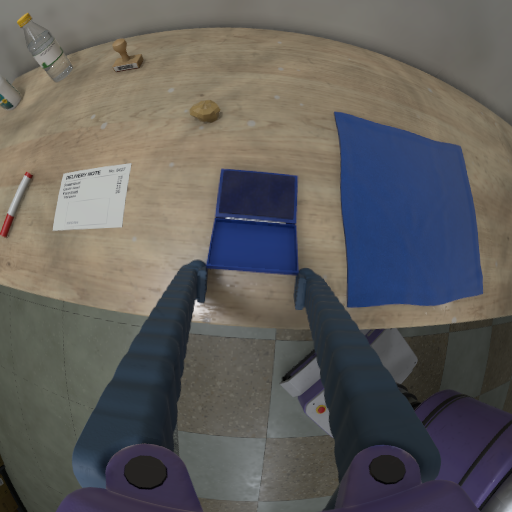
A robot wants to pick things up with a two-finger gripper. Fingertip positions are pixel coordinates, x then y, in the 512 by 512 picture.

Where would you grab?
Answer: [[181, 115], [229, 115]]

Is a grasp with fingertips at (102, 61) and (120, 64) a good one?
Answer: No

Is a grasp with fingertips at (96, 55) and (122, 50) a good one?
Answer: No

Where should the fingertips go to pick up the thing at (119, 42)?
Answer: [[108, 54], [137, 48]]

